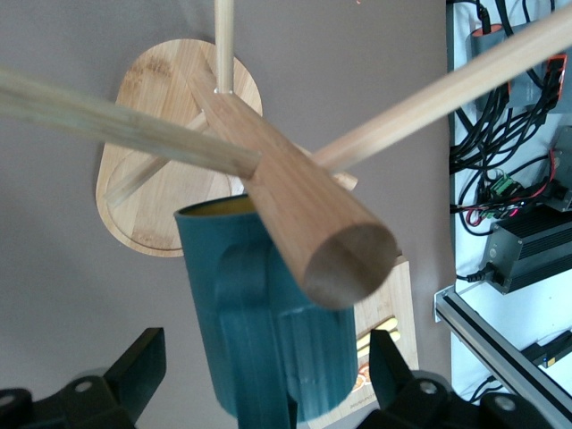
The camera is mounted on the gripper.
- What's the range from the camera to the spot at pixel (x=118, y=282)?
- The camera is 38.2 cm from the spot at pixel (x=118, y=282).
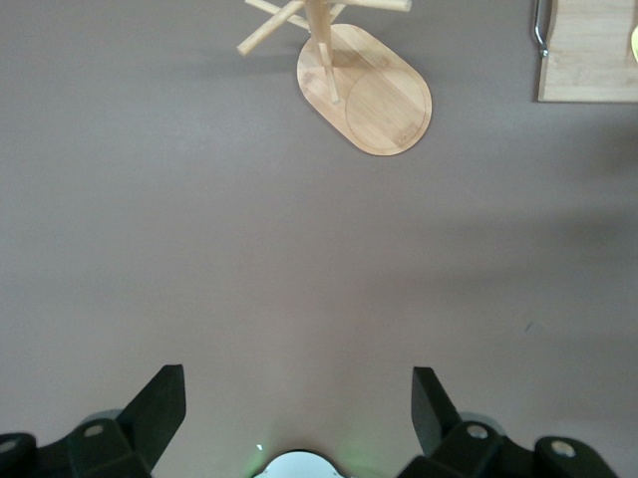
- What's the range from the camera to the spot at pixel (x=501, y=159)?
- The camera is 59.0 cm from the spot at pixel (x=501, y=159).
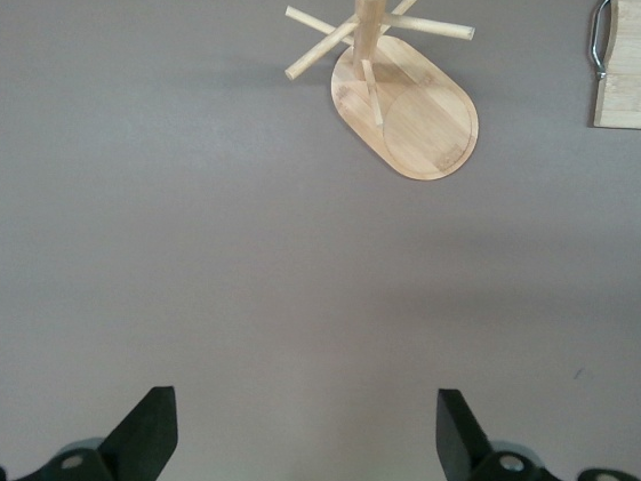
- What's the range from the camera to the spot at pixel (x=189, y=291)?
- The camera is 65.7 cm from the spot at pixel (x=189, y=291).
